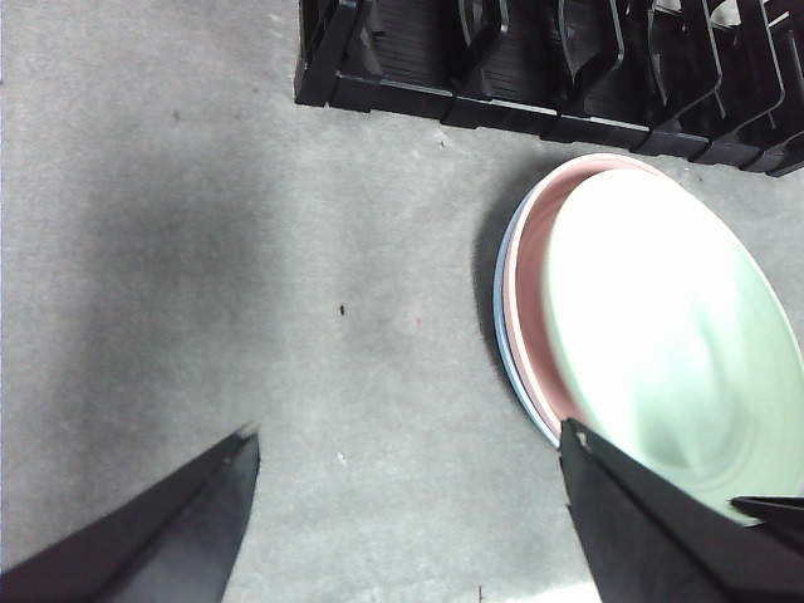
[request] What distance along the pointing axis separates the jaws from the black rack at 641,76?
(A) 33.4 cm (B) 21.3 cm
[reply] (A)
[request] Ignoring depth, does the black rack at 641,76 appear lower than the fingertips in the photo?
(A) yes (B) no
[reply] (B)
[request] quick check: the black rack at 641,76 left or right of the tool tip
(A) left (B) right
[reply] (B)
